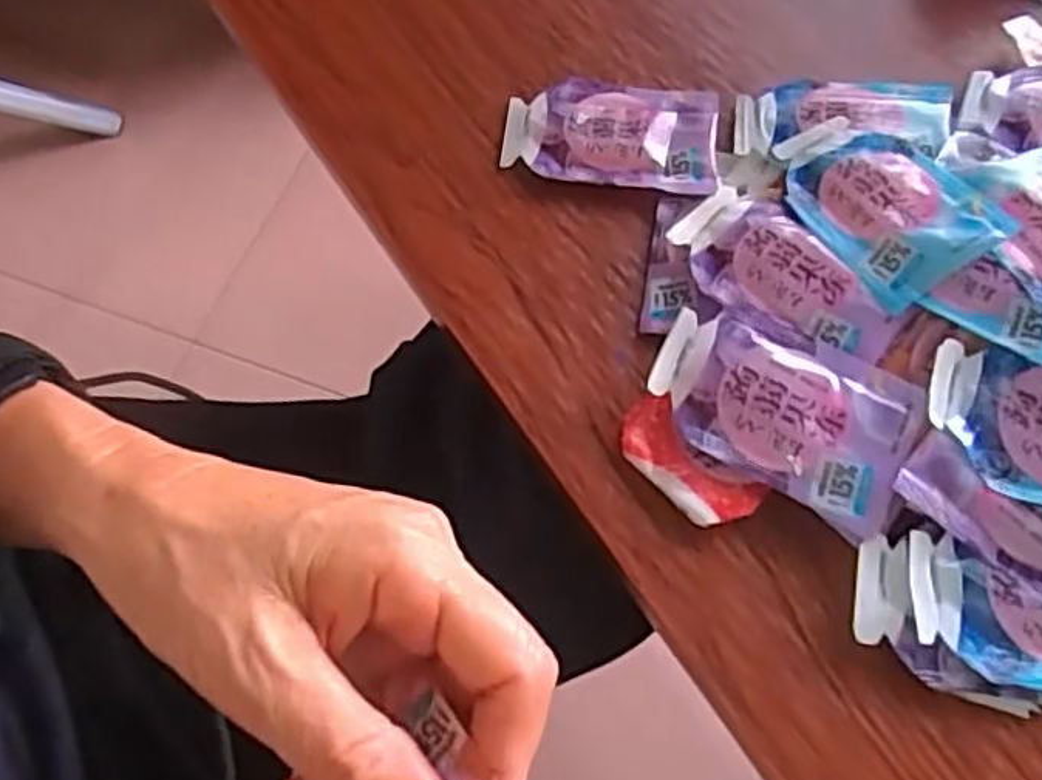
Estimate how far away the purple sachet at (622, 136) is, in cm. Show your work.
Endpoints: (506, 124), (717, 145)
Real size ≈ 7.8 cm
Apparent size = √((717 − 506)² + (145 − 124)²) = 212 px
Focal length ≈ 920 px
Depth = focal length × real size ÷ apparent size = 920 × 7.8 ÷ 212 = 33.8 cm
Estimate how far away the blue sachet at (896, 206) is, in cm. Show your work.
Endpoints: (822, 152), (952, 275)
Real size ≈ 6.0 cm
Apparent size = √((952 − 822)² + (275 − 152)²) = 179 px
Depth = focal length × real size ÷ apparent size = 920 × 6.0 ÷ 179 = 30.8 cm
